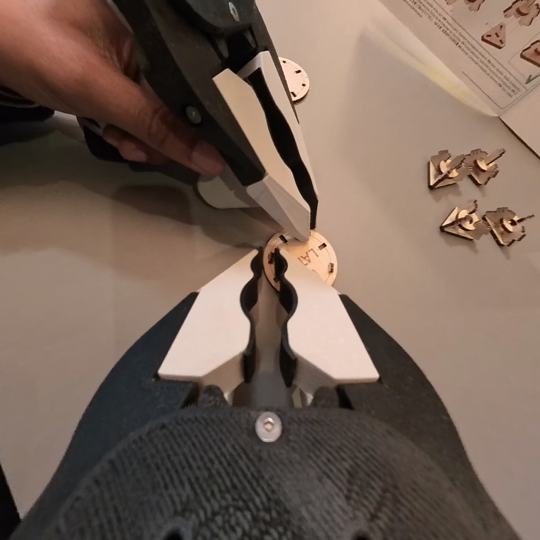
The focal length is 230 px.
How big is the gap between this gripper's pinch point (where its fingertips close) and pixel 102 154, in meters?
0.131

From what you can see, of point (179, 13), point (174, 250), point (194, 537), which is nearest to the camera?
point (194, 537)

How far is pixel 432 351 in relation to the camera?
0.156 metres

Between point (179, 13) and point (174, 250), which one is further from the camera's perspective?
point (174, 250)

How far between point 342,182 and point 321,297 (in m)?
0.129

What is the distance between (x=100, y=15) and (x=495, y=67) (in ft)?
1.054

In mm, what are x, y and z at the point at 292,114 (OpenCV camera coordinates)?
(14, -94, 136)

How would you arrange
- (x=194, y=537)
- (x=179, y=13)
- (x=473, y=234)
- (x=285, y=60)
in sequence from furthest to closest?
(x=285, y=60), (x=473, y=234), (x=179, y=13), (x=194, y=537)

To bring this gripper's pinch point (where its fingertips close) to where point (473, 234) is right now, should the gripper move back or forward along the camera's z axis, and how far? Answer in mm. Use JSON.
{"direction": "forward", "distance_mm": 28}

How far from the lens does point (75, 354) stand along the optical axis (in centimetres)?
12.6

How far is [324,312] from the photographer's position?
8.5 centimetres

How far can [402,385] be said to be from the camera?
0.202 feet

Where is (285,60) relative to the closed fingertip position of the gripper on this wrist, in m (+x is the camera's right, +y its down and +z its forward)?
(0.014, -0.178, 0.056)

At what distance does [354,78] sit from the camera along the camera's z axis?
0.721ft

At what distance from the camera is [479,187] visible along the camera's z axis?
0.204m

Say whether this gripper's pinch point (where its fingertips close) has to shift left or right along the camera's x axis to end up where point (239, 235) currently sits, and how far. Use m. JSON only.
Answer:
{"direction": "left", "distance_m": 0.022}

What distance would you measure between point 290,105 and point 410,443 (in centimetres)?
16.3

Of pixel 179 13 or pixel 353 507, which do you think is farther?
pixel 179 13

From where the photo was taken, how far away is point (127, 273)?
142mm

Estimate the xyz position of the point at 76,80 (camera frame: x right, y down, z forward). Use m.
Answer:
(-0.076, -0.075, 0.089)

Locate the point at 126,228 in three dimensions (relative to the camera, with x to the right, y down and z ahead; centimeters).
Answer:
(-9.5, -2.7, 15.0)

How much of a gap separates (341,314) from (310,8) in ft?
1.089

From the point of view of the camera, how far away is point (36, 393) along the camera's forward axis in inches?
4.69

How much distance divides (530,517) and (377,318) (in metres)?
0.142

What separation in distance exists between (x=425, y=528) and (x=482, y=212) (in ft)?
0.797

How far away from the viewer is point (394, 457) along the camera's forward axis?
0.149 ft

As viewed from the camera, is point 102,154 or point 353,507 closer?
point 353,507
